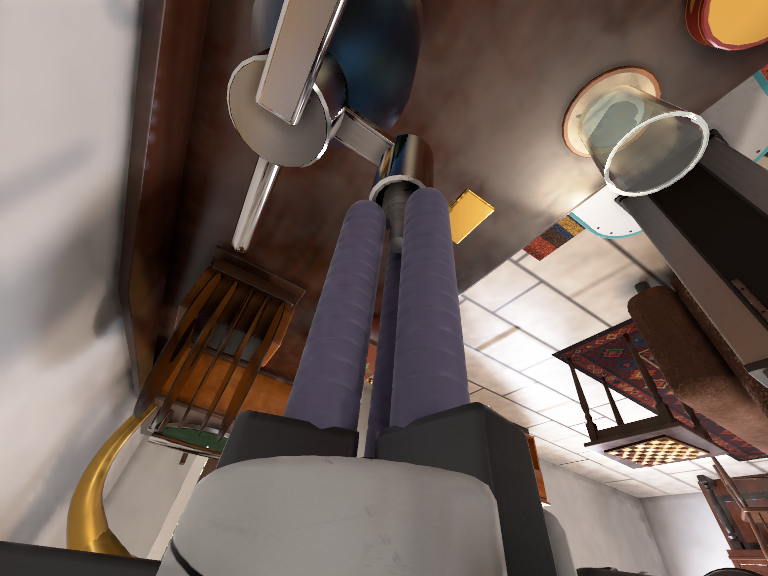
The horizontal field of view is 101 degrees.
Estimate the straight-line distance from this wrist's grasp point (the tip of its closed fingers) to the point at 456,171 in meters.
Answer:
0.303

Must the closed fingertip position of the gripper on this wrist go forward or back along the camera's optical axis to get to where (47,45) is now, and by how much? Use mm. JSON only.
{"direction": "forward", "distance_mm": 69}

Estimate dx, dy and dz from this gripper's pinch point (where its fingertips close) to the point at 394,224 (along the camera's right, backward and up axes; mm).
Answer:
(-3, 9, -4)

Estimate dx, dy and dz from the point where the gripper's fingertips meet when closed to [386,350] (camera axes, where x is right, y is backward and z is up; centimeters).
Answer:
(-0.6, 3.9, -5.0)

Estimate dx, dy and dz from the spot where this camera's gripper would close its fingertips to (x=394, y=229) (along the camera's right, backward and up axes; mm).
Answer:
(-3, 12, -7)

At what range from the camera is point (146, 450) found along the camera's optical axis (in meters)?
1.748

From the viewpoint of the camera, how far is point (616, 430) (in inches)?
65.10

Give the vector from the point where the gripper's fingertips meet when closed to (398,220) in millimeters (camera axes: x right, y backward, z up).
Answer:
(-1, 9, -3)

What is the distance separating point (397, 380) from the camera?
6.9 centimetres

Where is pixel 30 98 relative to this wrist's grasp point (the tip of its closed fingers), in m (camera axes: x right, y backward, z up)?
(-0.246, -0.076, 0.098)

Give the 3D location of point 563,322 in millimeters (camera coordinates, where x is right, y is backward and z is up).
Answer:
(1049, -1844, -202)

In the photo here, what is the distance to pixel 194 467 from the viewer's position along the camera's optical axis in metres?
1.819

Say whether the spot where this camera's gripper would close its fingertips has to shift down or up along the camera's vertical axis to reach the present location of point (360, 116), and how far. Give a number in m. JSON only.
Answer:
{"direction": "up", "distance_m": 0.053}

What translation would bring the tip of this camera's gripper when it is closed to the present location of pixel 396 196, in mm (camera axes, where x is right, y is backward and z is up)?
(-2, 4, 9)

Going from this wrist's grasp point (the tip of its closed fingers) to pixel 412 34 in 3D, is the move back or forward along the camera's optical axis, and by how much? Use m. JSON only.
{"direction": "forward", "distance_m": 0.039}

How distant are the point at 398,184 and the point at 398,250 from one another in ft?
0.114

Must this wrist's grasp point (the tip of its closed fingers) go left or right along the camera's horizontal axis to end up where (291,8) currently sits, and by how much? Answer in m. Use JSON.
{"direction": "left", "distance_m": 0.034}

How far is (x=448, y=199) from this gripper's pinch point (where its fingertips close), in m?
0.319
